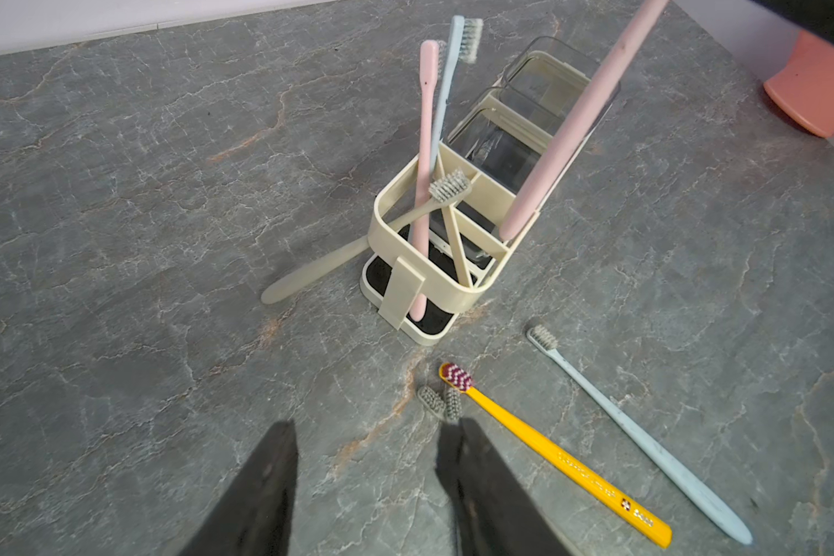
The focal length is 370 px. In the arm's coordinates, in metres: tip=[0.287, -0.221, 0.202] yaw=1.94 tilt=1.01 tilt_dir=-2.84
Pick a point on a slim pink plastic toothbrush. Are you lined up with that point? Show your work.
Slim pink plastic toothbrush: pixel (429, 48)
Going straight down, the gripper lands at: (336, 458)
Offset right in the image ≈ 0.039 m
Offset up in the image ≈ 0.186 m
Image right, in the arm's axes = (cos(yaw), sin(yaw)) = (cos(1.94), sin(1.94)) = (-0.361, 0.933)
Image up, in the arm's axes = (-sin(yaw), cos(yaw)) = (-0.933, -0.361)
Move = offset right × image right + offset up × image up = 0.039 × (-0.361, 0.933) + 0.186 × (-0.933, -0.361) = (-0.188, -0.031) m
Target = tip + move = (0.287, -0.221) + (-0.188, -0.031) = (0.099, -0.252) m
Distance to move = √((-0.188)² + (-0.031)²) = 0.191 m
Lined up (within 0.02 m)? 0.191 ≥ 0.02, so no
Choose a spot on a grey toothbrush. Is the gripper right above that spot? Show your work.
Grey toothbrush: pixel (710, 504)
Going straight down, the gripper lands at: (336, 458)
Offset right in the image ≈ 0.261 m
Offset up in the image ≈ -0.027 m
Image right, in the arm's axes = (cos(yaw), sin(yaw)) = (cos(1.94), sin(1.94)) = (-0.361, 0.933)
Image up, in the arm's axes = (-sin(yaw), cos(yaw)) = (-0.933, -0.361)
Move = offset right × image right + offset up × image up = 0.261 × (-0.361, 0.933) + (-0.027) × (-0.933, -0.361) = (-0.069, 0.253) m
Target = tip + move = (0.287, -0.221) + (-0.069, 0.253) = (0.218, 0.032) m
Distance to move = √((-0.069)² + 0.253²) = 0.262 m
Lined up (within 0.02 m)? 0.262 ≥ 0.02, so no
